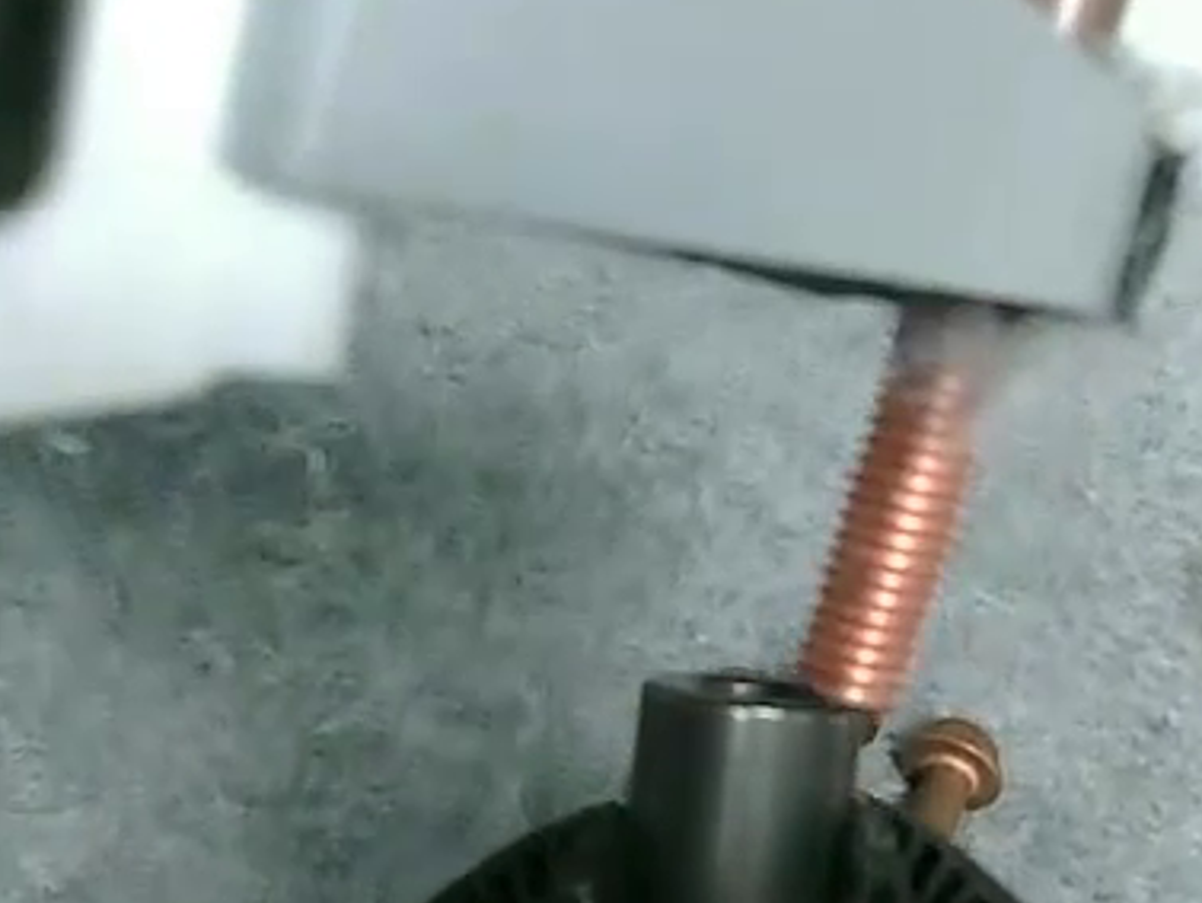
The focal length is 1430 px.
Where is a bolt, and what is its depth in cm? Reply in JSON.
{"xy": [951, 773], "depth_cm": 27.2}
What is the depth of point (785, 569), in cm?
31.2
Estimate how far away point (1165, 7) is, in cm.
48.8
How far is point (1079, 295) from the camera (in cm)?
9.8
